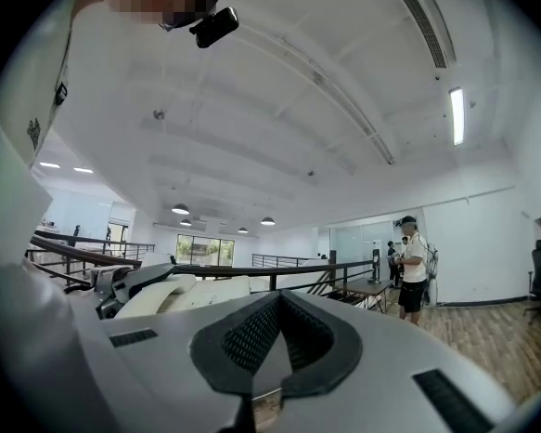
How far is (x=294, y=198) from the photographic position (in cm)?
609.7

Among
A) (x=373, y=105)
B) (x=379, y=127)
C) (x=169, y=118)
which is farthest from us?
(x=169, y=118)

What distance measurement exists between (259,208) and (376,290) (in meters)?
6.058

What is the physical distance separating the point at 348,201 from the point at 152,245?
881.4 cm

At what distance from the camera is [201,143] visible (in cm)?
329.9

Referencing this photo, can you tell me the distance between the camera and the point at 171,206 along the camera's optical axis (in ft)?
21.471

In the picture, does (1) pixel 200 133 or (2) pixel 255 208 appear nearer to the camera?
(1) pixel 200 133

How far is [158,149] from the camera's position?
132.00 inches

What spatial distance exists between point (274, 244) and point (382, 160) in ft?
17.896

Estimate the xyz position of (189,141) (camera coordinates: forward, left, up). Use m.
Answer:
(3.237, 2.154, 1.980)

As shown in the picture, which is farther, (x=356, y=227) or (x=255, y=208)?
(x=255, y=208)

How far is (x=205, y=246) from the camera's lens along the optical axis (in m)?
7.080

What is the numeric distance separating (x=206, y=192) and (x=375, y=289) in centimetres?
622.7

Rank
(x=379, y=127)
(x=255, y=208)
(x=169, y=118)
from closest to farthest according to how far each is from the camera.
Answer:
(x=379, y=127) < (x=169, y=118) < (x=255, y=208)

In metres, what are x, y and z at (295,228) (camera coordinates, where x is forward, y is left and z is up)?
(5.998, -1.090, -0.505)

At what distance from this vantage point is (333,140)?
284.6 cm

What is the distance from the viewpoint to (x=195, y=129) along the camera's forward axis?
2.887 meters

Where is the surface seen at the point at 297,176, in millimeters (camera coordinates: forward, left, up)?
(4509, -884, 1351)

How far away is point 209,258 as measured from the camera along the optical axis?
275.97 inches

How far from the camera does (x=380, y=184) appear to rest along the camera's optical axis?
3.035 m

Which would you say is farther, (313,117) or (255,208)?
(255,208)

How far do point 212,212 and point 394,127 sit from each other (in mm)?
7774

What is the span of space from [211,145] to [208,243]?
17.497ft
